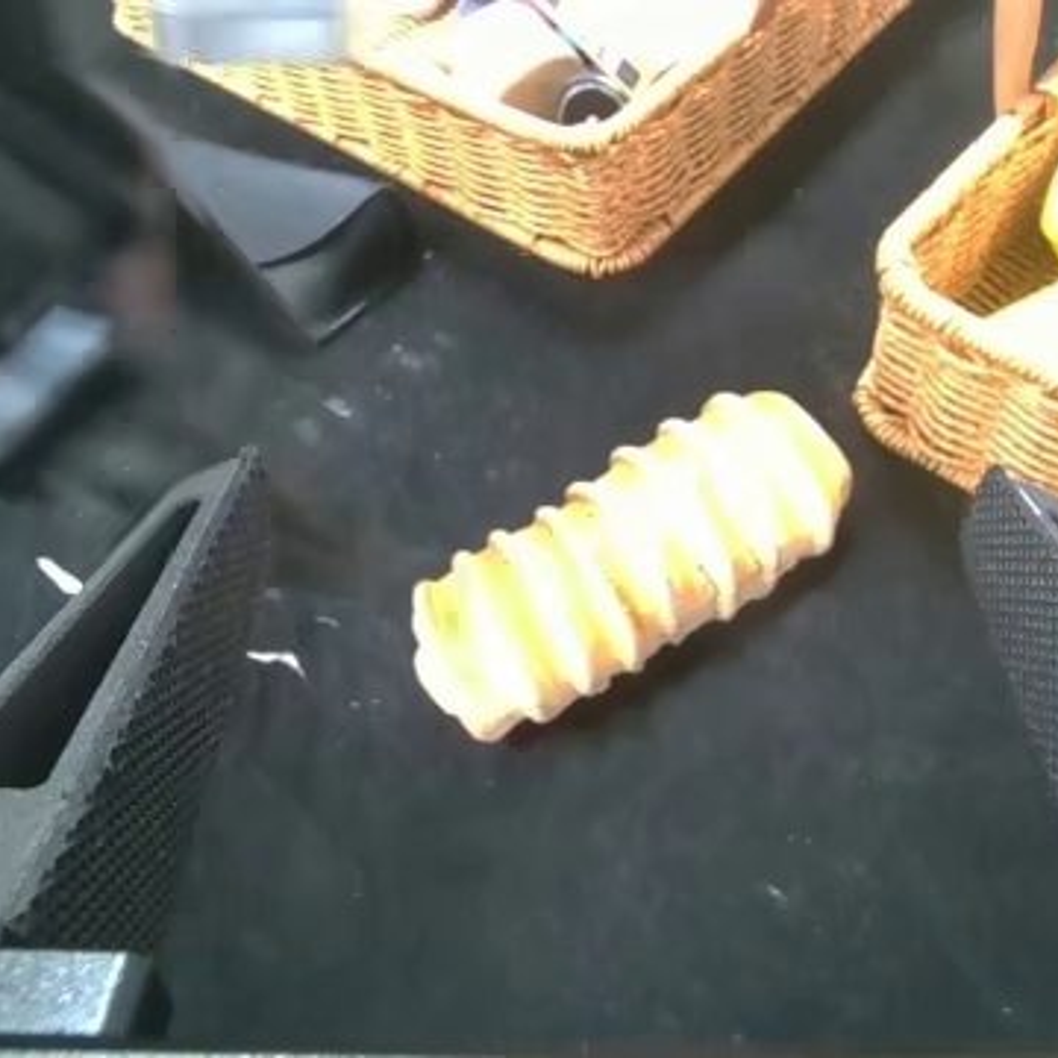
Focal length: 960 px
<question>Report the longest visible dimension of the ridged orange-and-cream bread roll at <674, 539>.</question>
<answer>14.6 centimetres</answer>
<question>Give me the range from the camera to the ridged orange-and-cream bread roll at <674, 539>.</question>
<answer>28.5 centimetres</answer>
